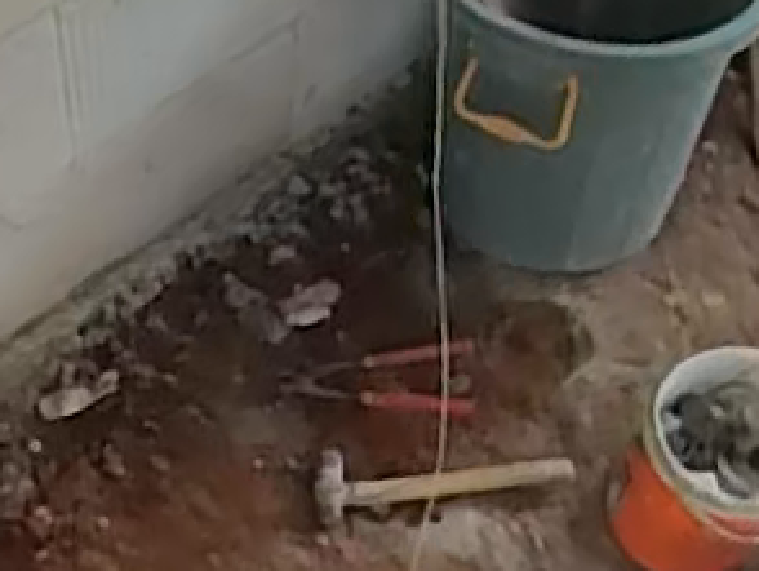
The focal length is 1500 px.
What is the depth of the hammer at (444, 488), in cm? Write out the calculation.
Edge pixels: (315, 511), (571, 460)
Actual size across the line of sight ≈ 28.2 cm
Apparent size = √((571 − 315)² + (511 − 460)²) = 261 px
Depth = focal length × actual size ÷ apparent size = 1500 × 28.2 ÷ 261 = 162.1 cm
